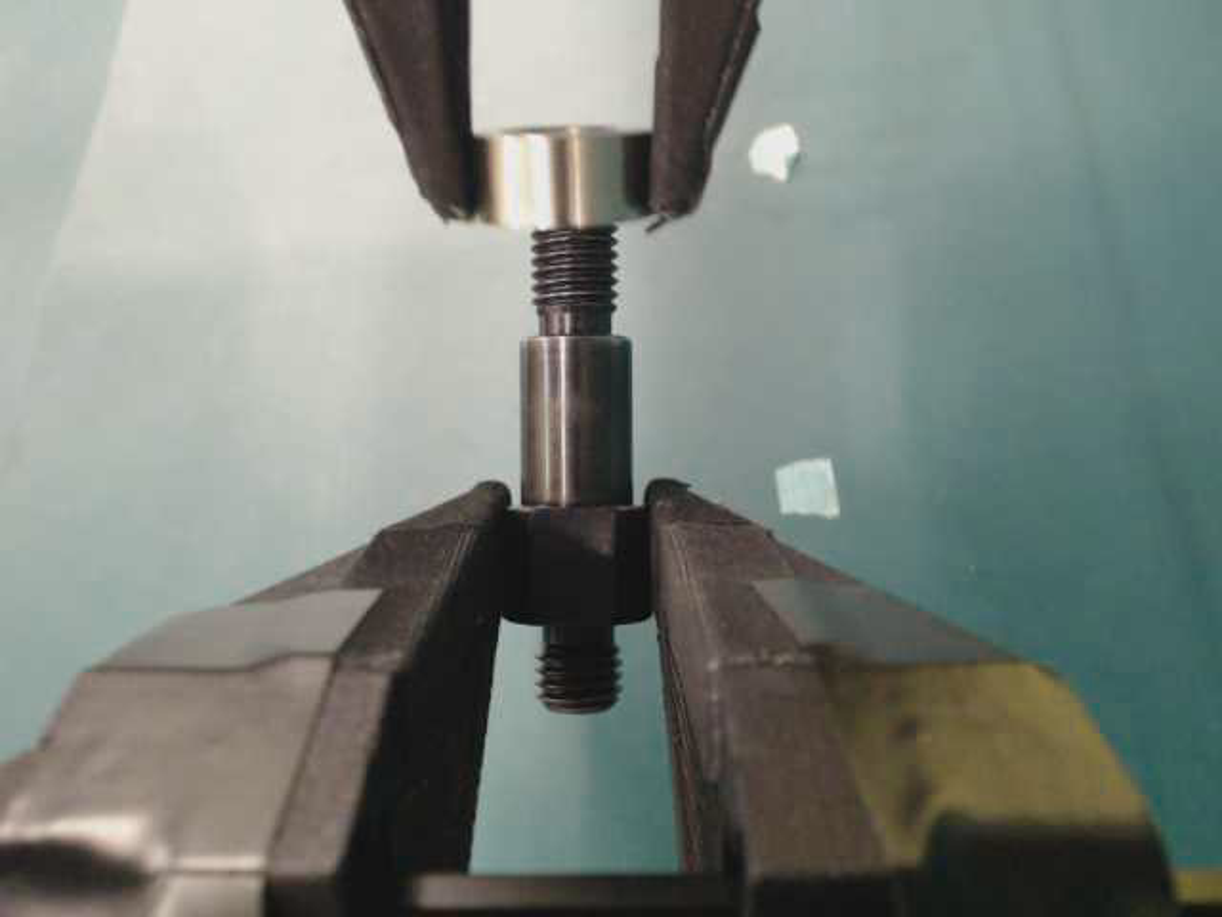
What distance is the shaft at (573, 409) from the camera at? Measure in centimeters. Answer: Maybe 15.7 centimeters.
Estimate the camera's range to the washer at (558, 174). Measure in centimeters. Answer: Depth: 15.0 centimeters.
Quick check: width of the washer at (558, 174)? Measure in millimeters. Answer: Best guess: 12 millimeters.
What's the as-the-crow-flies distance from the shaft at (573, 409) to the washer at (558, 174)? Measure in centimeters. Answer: Around 2.9 centimeters.
